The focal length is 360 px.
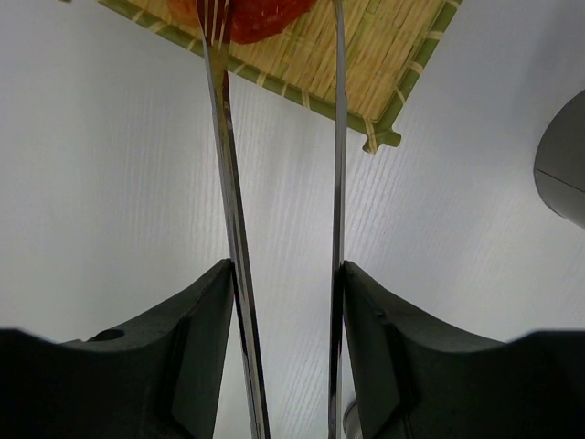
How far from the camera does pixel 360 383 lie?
108 millimetres

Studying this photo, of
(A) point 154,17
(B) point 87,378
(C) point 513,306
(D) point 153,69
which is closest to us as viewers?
(B) point 87,378

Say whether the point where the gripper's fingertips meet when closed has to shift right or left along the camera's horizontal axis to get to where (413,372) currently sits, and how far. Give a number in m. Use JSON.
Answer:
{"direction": "right", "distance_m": 0.023}

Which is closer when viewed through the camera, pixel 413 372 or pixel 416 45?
pixel 413 372

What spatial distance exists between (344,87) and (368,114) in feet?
0.076

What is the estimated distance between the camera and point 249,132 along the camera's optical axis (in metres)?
0.245

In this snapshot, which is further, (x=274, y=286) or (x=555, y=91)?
(x=274, y=286)

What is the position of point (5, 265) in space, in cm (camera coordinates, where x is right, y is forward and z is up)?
(-24.5, 30.0, -3.6)

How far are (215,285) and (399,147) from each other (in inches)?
7.13

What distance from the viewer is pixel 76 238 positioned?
0.286 metres

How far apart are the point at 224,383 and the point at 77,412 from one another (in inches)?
13.02

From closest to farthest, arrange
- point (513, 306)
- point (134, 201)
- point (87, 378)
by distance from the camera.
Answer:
point (87, 378) → point (134, 201) → point (513, 306)

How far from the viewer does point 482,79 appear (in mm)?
226

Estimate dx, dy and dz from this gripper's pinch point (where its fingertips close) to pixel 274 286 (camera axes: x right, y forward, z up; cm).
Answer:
(-1.4, 14.8, -3.4)

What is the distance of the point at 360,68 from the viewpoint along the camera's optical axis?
0.717ft

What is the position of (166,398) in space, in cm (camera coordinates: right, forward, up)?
(-2.5, 6.9, -3.4)

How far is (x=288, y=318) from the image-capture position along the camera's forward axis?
310mm

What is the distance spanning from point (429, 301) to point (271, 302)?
13.3 cm

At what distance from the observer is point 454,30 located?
0.215 meters

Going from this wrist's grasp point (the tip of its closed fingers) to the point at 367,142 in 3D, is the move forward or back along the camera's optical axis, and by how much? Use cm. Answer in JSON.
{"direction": "forward", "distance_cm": 7.2}

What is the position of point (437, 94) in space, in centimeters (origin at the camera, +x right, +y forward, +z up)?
(9.4, 23.1, 8.4)

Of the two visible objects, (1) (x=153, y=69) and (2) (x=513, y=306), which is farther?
(2) (x=513, y=306)

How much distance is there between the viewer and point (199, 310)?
9.2 centimetres

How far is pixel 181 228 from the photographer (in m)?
0.278

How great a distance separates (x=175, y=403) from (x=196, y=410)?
19mm

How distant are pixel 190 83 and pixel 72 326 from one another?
0.248m

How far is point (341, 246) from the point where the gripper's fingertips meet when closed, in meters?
0.135
